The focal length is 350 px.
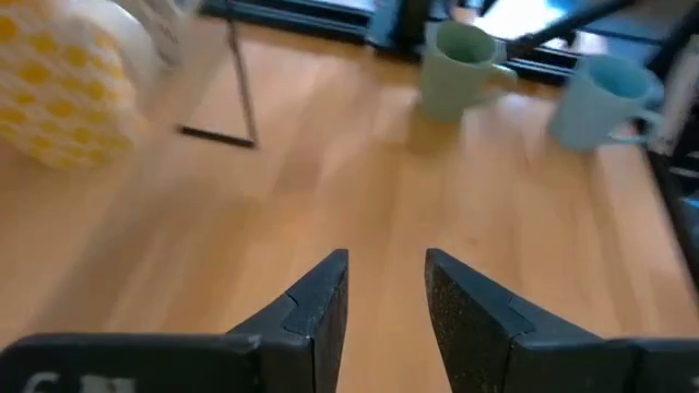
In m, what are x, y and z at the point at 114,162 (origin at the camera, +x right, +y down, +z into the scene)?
(-0.151, -0.024, 0.222)

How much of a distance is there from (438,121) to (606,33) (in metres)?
0.403

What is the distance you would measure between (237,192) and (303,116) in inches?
5.55

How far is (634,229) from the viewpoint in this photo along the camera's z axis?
1.368ft

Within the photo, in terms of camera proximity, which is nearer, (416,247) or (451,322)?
(451,322)

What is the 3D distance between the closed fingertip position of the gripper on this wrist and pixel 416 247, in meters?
0.275

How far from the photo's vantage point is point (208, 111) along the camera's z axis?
1.497 feet

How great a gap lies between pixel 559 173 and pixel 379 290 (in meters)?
0.293

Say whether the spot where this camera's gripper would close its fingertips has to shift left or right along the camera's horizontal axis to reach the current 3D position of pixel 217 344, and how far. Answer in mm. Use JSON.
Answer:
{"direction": "left", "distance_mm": 23}

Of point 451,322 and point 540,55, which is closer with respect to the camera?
point 451,322

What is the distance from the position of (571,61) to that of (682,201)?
0.874ft

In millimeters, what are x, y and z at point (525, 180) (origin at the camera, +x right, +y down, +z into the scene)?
(217, -25, 442)

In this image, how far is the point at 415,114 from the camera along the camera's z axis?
490mm

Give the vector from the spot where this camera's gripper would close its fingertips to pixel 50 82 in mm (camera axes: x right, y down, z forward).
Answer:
(-154, -75, 57)

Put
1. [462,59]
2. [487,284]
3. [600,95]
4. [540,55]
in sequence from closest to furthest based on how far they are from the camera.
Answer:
[487,284]
[600,95]
[462,59]
[540,55]

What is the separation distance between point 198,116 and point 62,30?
29.7 cm

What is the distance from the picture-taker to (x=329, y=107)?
481 millimetres

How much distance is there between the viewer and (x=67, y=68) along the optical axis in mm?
169

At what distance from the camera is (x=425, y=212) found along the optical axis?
40.2cm

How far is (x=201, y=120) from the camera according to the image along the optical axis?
1.467 feet

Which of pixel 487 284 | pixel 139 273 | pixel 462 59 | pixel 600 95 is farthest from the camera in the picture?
pixel 462 59

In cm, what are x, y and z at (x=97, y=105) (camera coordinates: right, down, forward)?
(-13.7, -5.1, 18.8)

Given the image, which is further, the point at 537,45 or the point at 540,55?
the point at 540,55

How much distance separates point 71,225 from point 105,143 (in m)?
0.050

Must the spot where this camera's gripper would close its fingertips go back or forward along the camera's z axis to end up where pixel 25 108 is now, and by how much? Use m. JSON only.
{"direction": "forward", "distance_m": 0.058}

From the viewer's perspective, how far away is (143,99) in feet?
0.796

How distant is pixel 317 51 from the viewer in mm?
546
